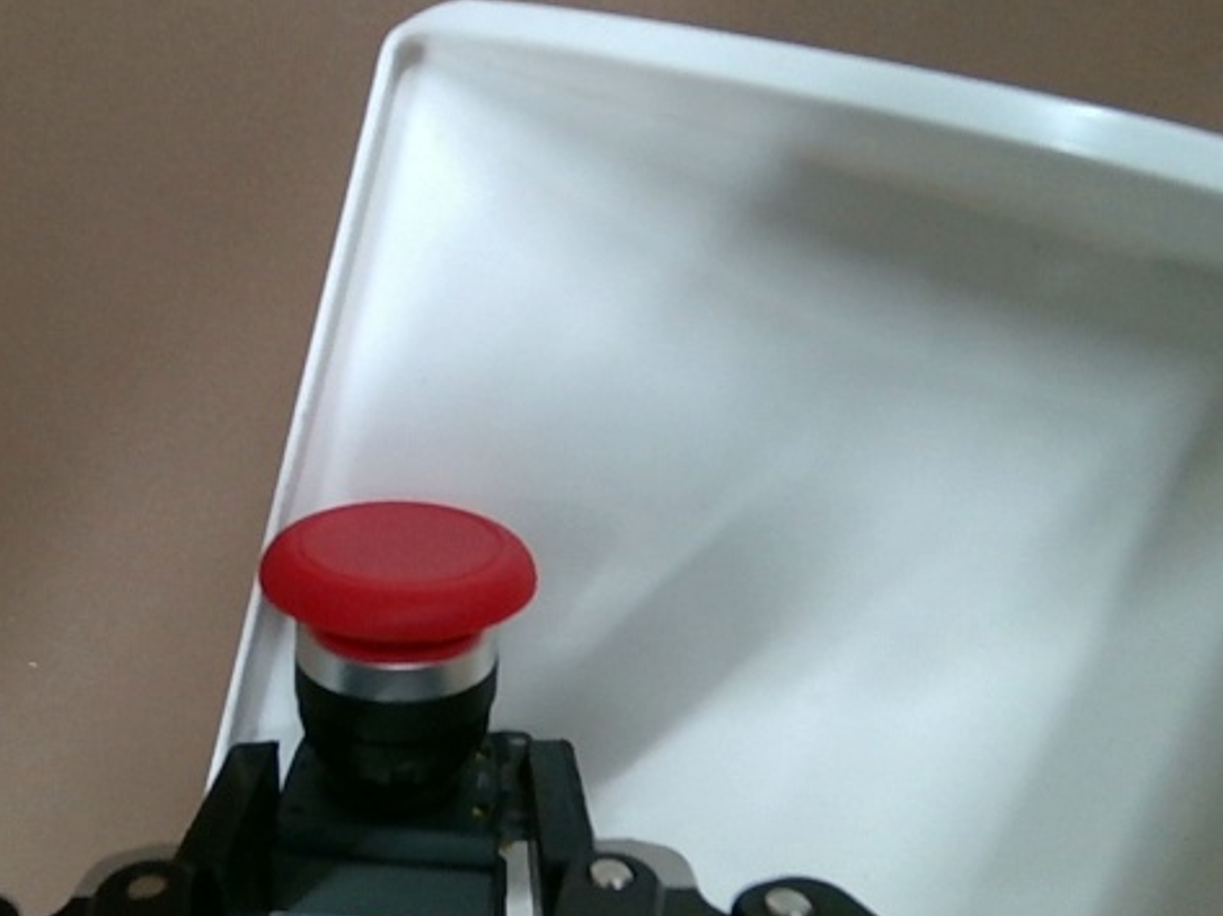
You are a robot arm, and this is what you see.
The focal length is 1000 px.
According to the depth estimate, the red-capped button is 133 mm from the camera.
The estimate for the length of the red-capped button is 37 mm.
